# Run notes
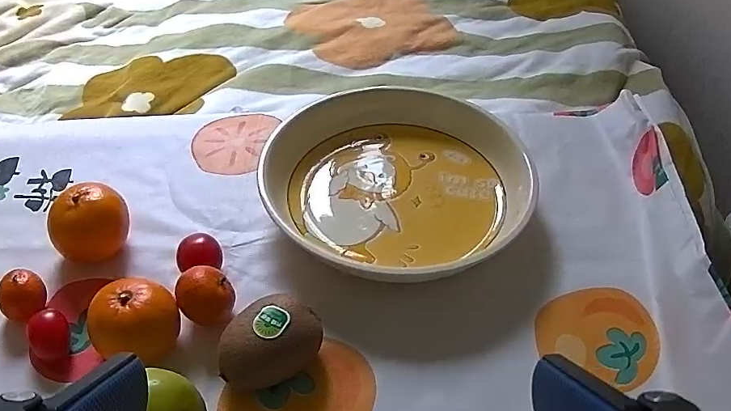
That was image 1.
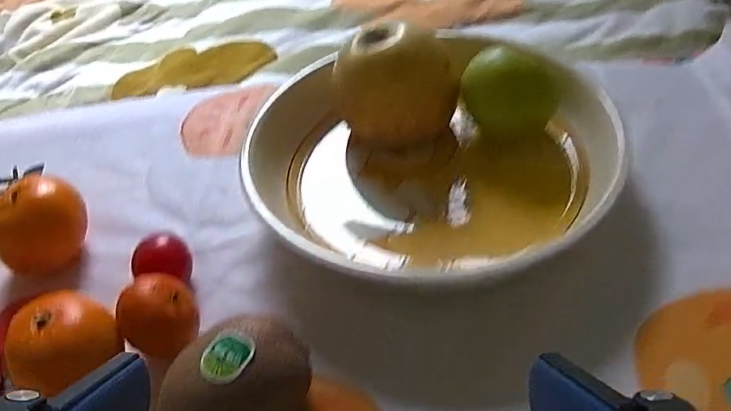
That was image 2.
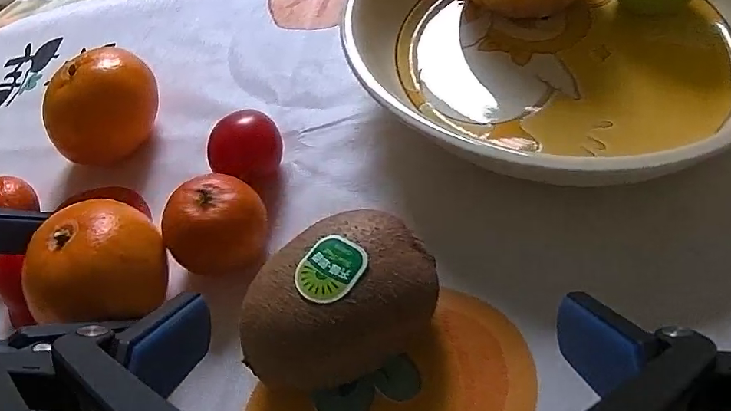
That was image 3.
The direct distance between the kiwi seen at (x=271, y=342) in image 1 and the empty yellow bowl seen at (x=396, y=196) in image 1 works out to 6.6in.
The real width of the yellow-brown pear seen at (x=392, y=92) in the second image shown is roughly 2.7in.
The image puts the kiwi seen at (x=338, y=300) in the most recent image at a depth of 6.1in.
